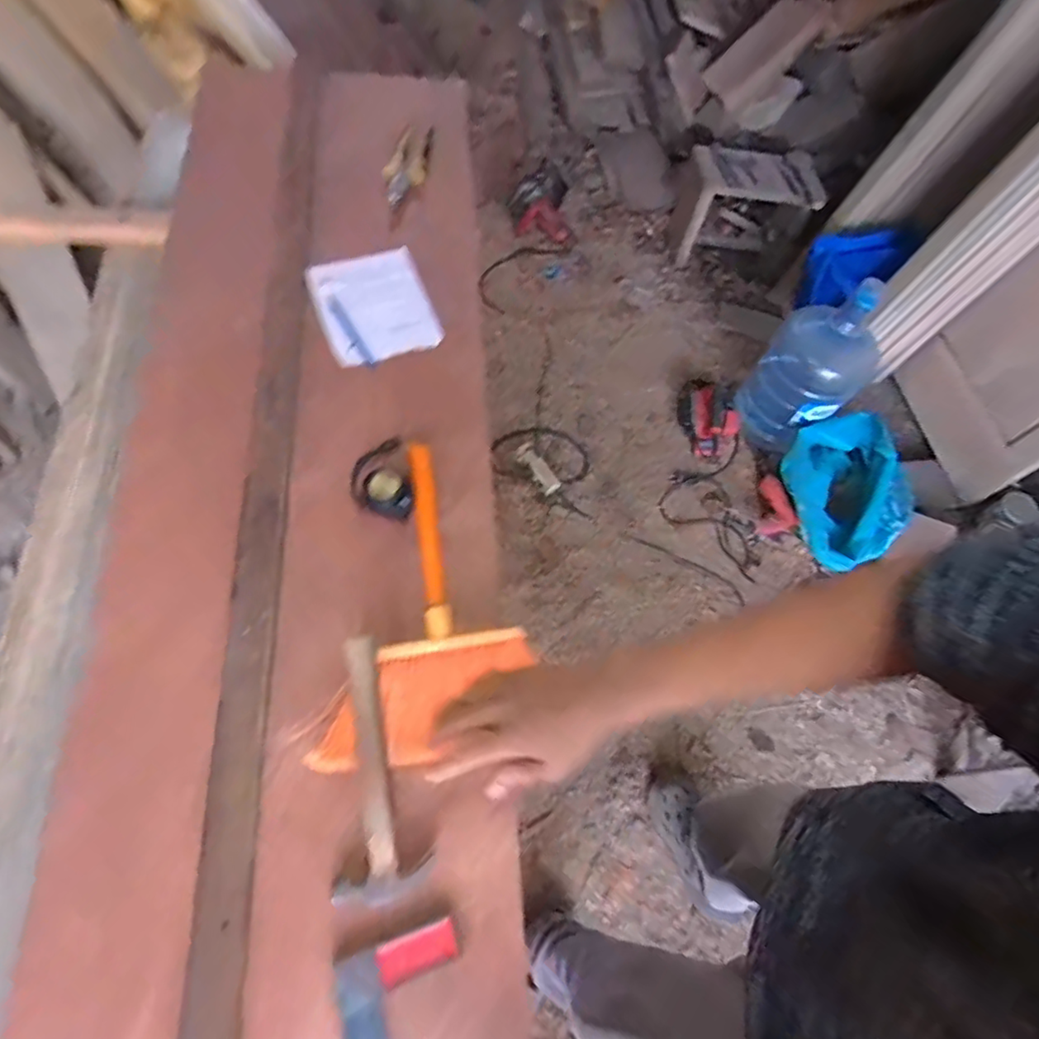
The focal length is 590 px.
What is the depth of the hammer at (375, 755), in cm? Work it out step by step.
Edges: (371, 638), (361, 905)
True size parallel to the image plane ≈ 28.0 cm
Size in the image = √((371 − 361)² + (905 − 638)²) = 267 px
Depth = focal length × true size / size in the image = 590 × 28.0 / 267 = 61.9 cm
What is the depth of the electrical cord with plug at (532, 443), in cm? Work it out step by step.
Edges: (499, 436), (586, 478)
True size parallel to the image plane ≈ 28.2 cm
Size in the image = √((586 − 499)² + (478 − 436)²) = 97 px
Depth = focal length × true size / size in the image = 590 × 28.2 / 97 = 171.5 cm
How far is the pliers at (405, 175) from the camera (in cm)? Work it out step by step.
Edges: (433, 127), (388, 209)
True size parallel to the image plane ≈ 15.9 cm
Size in the image = √((433 − 388)² + (209 − 127)²) = 94 px
Depth = focal length × true size / size in the image = 590 × 15.9 / 94 = 99.8 cm
